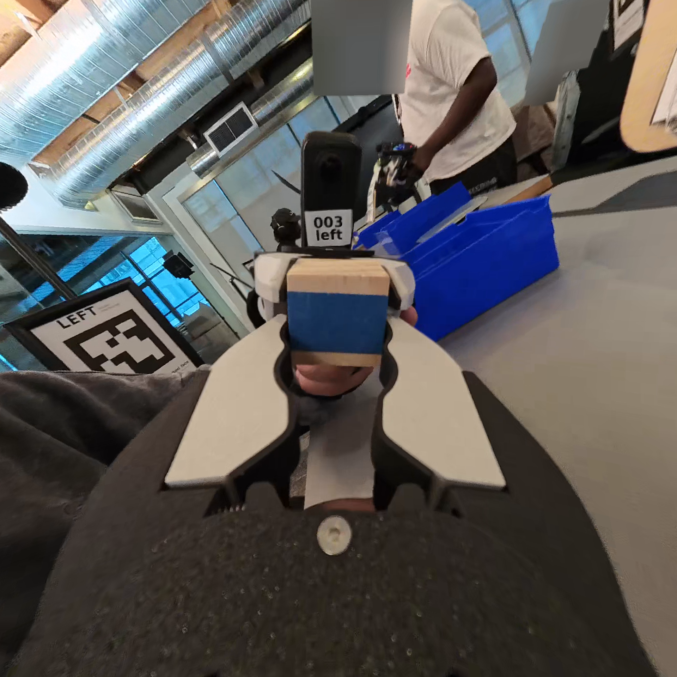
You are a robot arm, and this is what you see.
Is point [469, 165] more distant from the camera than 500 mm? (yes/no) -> yes
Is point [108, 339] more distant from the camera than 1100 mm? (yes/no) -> no
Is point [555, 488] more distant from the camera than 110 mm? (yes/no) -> no
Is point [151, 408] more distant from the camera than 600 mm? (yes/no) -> no
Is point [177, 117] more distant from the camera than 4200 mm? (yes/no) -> no
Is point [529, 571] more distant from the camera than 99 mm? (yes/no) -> no
